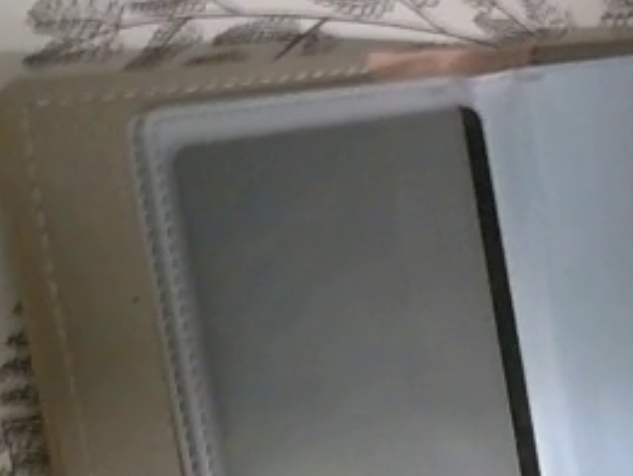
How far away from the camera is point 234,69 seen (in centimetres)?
13.8

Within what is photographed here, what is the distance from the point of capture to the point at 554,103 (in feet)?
0.536

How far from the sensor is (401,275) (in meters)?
0.145

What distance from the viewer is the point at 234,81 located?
134mm

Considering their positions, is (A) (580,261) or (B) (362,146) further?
(A) (580,261)

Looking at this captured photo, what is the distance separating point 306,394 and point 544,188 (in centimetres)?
5.8

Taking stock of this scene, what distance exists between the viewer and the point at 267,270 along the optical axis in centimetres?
13.2

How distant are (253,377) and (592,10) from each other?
11.1 centimetres

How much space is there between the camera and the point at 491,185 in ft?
0.505

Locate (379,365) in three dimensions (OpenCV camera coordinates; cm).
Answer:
(1.0, 1.9, 14.1)

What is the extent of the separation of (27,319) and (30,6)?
0.133 feet

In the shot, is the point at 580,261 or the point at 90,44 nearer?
the point at 90,44

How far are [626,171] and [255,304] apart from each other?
0.084m

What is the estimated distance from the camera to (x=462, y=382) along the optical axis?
0.493ft

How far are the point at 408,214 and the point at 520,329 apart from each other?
31mm

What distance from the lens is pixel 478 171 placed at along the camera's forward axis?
0.153 meters

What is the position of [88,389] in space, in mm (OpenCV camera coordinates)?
(-29, 19, 123)

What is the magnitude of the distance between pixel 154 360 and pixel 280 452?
2.2cm

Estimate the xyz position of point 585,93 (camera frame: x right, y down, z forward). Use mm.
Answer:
(49, -26, 169)

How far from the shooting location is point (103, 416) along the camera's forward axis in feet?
0.406

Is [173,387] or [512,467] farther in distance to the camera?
[512,467]
